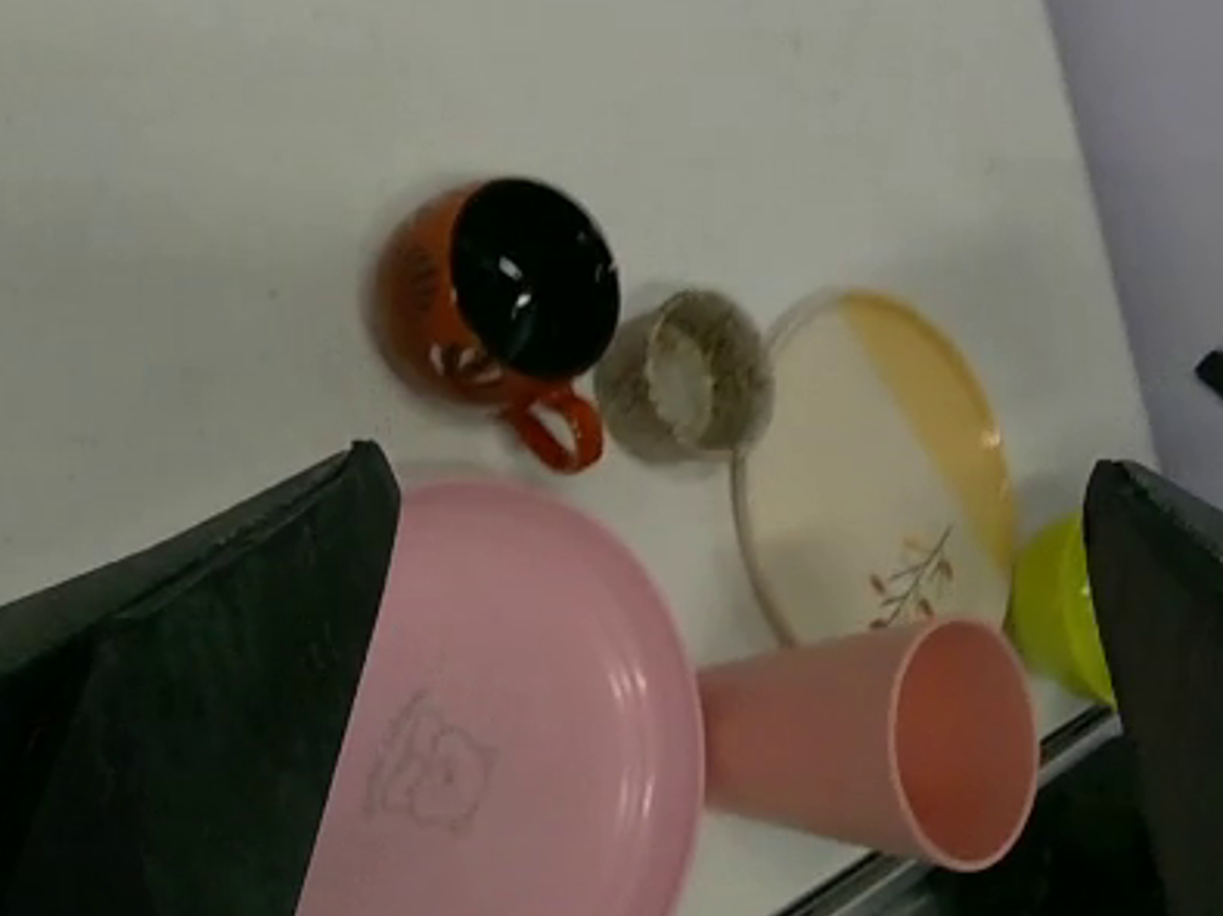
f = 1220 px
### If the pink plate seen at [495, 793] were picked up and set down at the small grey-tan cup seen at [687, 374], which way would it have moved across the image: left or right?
right

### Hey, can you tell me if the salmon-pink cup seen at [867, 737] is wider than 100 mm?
no

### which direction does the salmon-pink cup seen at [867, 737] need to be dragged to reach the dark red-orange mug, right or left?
left

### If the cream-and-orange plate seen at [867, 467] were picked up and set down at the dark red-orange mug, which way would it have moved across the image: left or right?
left

